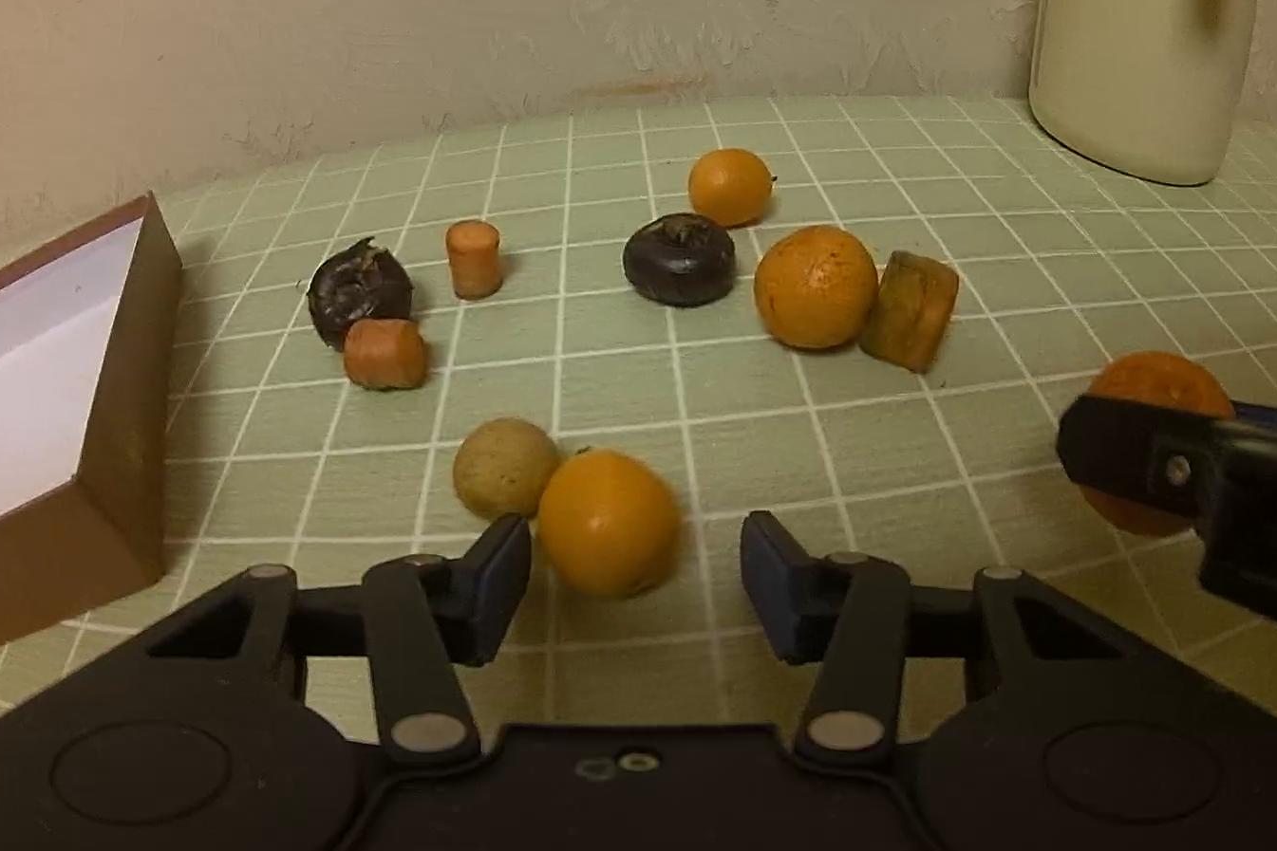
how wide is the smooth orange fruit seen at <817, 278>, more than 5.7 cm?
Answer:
Nope.
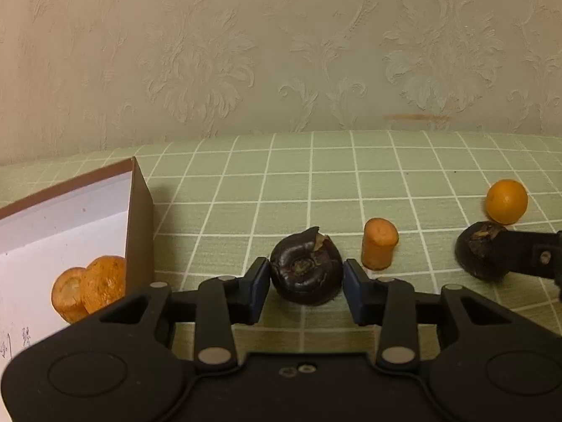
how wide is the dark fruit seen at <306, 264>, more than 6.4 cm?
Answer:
Nope.
